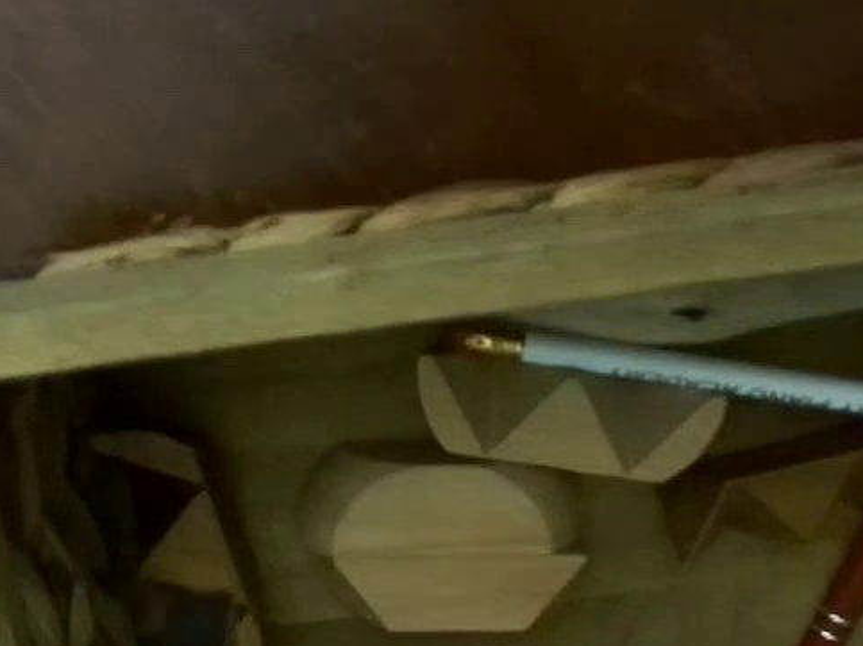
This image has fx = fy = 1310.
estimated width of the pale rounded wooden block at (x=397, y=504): 1.0 in.
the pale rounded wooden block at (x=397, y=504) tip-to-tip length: 2.7 in.
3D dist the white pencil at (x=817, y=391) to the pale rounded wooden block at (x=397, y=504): 4.0 in.
